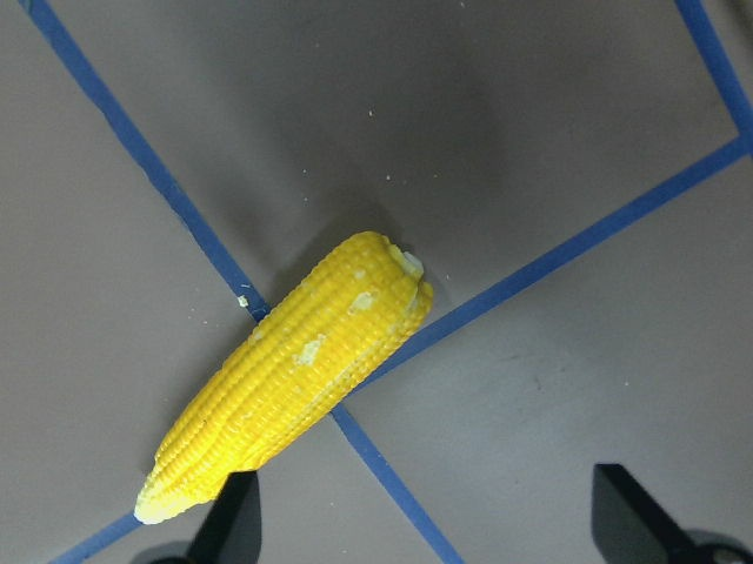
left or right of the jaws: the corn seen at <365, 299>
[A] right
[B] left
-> [B] left
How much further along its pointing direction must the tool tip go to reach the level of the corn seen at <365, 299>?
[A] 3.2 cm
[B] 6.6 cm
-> [B] 6.6 cm
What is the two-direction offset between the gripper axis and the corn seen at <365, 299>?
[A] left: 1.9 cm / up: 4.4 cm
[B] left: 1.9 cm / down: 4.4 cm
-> [A] left: 1.9 cm / up: 4.4 cm
